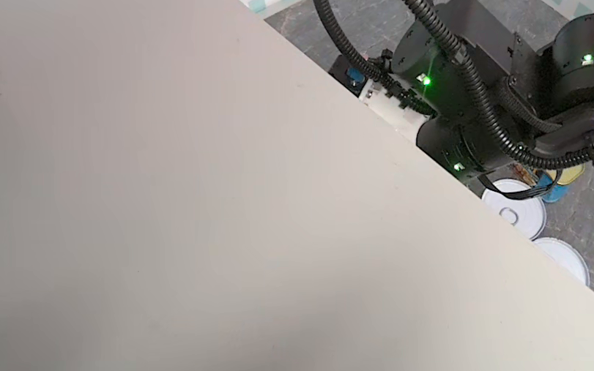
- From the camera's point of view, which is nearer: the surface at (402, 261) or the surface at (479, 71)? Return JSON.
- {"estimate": "surface at (402, 261)"}
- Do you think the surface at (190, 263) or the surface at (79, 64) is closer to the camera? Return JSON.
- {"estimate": "surface at (190, 263)"}
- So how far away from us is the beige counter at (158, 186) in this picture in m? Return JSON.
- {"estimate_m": 0.217}
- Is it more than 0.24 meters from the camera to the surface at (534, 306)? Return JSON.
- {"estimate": false}
